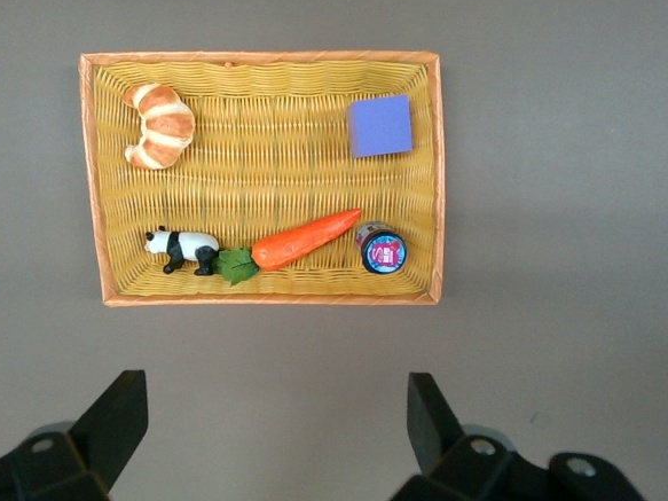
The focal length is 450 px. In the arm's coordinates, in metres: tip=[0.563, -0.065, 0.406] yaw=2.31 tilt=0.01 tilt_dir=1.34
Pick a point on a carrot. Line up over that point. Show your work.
Carrot: at (274, 251)
Going straight down, the gripper lands at: (295, 253)
Gap right in the image ≈ -0.025 m
Gap up in the image ≈ 0.004 m
Image right, in the arm's axes = (cos(yaw), sin(yaw)) = (cos(2.31), sin(2.31)) = (-0.674, 0.739)
Image up, in the arm's axes = (-sin(yaw), cos(yaw)) = (-0.739, -0.674)
Move = gap right · image right + gap up · image up = -0.025 · (-0.674, 0.739) + 0.004 · (-0.739, -0.674) = (0.014, -0.021) m
Goal = tip + move = (0.563, -0.065) + (0.014, -0.021) = (0.577, -0.086) m
Length of the move = √(0.014² + (-0.021)²) = 0.025 m
Lined up already (within 0.02 m)? 0.025 ≥ 0.02, so no
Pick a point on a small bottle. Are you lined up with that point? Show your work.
Small bottle: at (382, 245)
Going straight down, the gripper lands at: (295, 253)
Gap right in the image ≈ 0.094 m
Gap up in the image ≈ 0.014 m
Image right, in the arm's axes = (cos(yaw), sin(yaw)) = (cos(2.31), sin(2.31)) = (-0.674, 0.739)
Image up, in the arm's axes = (-sin(yaw), cos(yaw)) = (-0.739, -0.674)
Move = gap right · image right + gap up · image up = 0.094 · (-0.674, 0.739) + 0.014 · (-0.739, -0.674) = (-0.074, 0.060) m
Goal = tip + move = (0.563, -0.065) + (-0.074, 0.060) = (0.489, -0.005) m
Length of the move = √((-0.074)² + 0.060²) = 0.095 m
Lined up (within 0.02 m)? 0.095 ≥ 0.02, so no
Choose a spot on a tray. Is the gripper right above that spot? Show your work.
Tray: at (267, 167)
Going straight down, the gripper lands at: (295, 253)
Gap right in the image ≈ -0.033 m
Gap up in the image ≈ 0.103 m
Image right, in the arm's axes = (cos(yaw), sin(yaw)) = (cos(2.31), sin(2.31)) = (-0.674, 0.739)
Image up, in the arm's axes = (-sin(yaw), cos(yaw)) = (-0.739, -0.674)
Move = gap right · image right + gap up · image up = -0.033 · (-0.674, 0.739) + 0.103 · (-0.739, -0.674) = (-0.054, -0.094) m
Goal = tip + move = (0.563, -0.065) + (-0.054, -0.094) = (0.509, -0.159) m
Length of the move = √((-0.054)² + (-0.094)²) = 0.108 m
Lined up (within 0.02 m)? 0.108 ≥ 0.02, so no
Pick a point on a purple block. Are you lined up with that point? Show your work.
Purple block: at (378, 122)
Going straight down, the gripper lands at: (295, 253)
Gap right in the image ≈ 0.094 m
Gap up in the image ≈ 0.148 m
Image right, in the arm's axes = (cos(yaw), sin(yaw)) = (cos(2.31), sin(2.31)) = (-0.674, 0.739)
Image up, in the arm's axes = (-sin(yaw), cos(yaw)) = (-0.739, -0.674)
Move = gap right · image right + gap up · image up = 0.094 · (-0.674, 0.739) + 0.148 · (-0.739, -0.674) = (-0.173, -0.030) m
Goal = tip + move = (0.563, -0.065) + (-0.173, -0.030) = (0.390, -0.095) m
Length of the move = √((-0.173)² + (-0.030)²) = 0.176 m
Lined up (within 0.02 m)? 0.176 ≥ 0.02, so no
